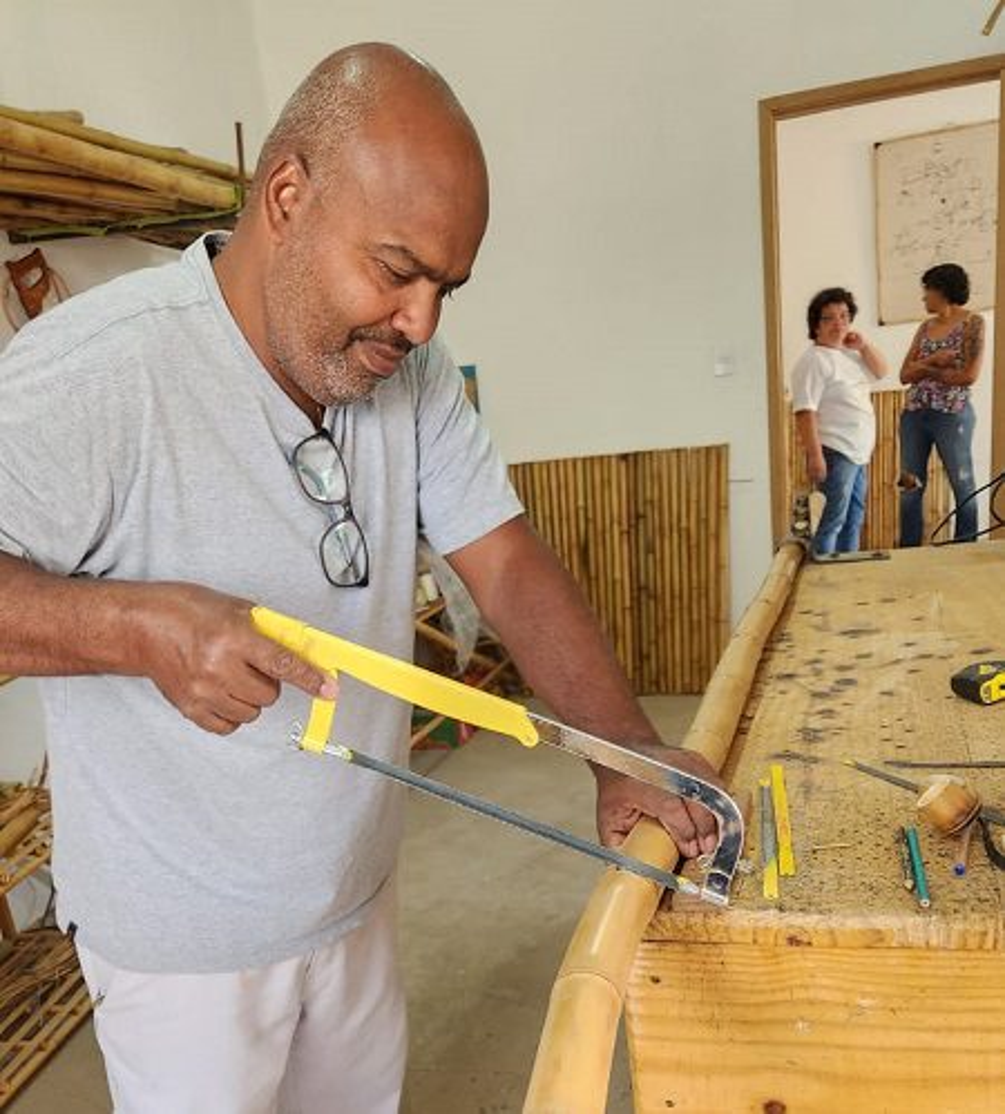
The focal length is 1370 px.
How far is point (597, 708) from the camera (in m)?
1.385
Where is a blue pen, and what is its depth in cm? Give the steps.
Location: (919, 867)
Edges: (910, 829), (925, 907)
Apparent size = sqrt((925 - 910)^2 + (907 - 829)^2) = 79 px
Physical size: about 5.8 cm
Depth = focal length * physical size / apparent size = 1370 * 5.8 / 79 = 100.6 cm
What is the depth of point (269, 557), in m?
1.273
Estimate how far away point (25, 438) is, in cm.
112.2
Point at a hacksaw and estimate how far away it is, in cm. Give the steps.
Location: (503, 724)
Edges: (253, 621), (740, 853)
Apparent size = sqrt((740 - 253)^2 + (853 - 621)^2) = 539 px
Physical size: about 40.3 cm
Depth = focal length * physical size / apparent size = 1370 * 40.3 / 539 = 102.4 cm
